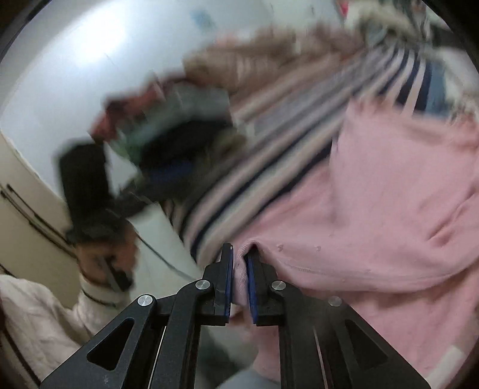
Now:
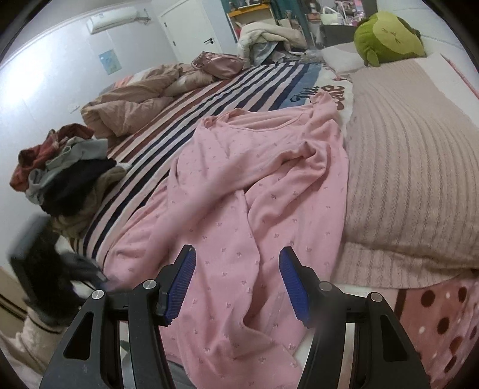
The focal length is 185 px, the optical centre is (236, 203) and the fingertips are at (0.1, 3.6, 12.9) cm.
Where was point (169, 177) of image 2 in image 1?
[329, 164]
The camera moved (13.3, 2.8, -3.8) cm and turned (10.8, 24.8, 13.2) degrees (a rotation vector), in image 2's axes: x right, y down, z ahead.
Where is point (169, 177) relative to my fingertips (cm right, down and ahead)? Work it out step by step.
In image 1: (329, 164)
Lens distortion: too large to triangulate
Estimated depth ≈ 30.3 cm
Right of the camera ≈ -11.5 cm
Down from the camera ≈ -4.4 cm
From the fingertips = (right, down, depth) − fingertips = (-11.5, -4.4, 30.3) − (0.1, 3.6, 12.9) = (-11.6, -8.0, 17.4) cm
If I closed now, would that point be between the fingertips? no
